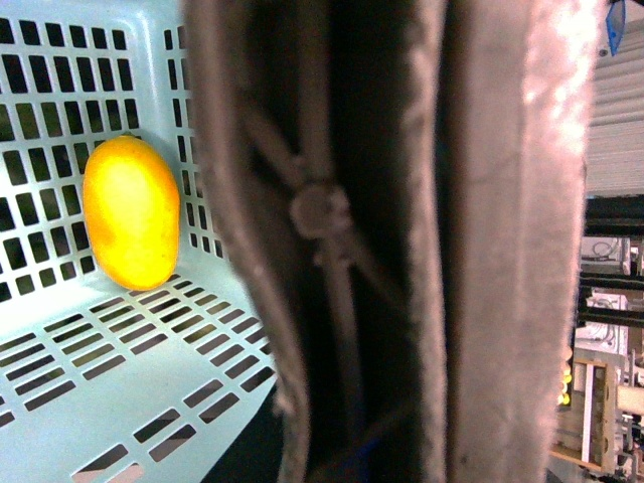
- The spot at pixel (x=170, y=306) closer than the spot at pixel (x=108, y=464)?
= No
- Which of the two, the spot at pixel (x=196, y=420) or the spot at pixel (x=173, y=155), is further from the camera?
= spot at pixel (x=173, y=155)
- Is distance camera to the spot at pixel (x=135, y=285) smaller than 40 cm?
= Yes
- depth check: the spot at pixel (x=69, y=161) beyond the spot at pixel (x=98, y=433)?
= Yes
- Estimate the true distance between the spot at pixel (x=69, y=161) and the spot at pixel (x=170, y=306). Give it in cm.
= 12.0
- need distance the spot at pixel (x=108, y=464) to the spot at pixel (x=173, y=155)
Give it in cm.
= 20.6
